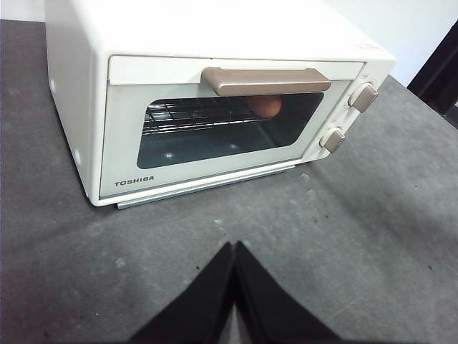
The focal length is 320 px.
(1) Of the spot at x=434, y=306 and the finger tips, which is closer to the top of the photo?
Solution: The finger tips are nearer the top of the photo than the spot at x=434, y=306.
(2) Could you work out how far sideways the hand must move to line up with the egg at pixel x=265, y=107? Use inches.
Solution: About 1.3 in right.
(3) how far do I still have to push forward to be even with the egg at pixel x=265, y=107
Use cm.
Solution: Around 26.2 cm forward.
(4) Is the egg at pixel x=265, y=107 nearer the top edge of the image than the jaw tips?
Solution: Yes.
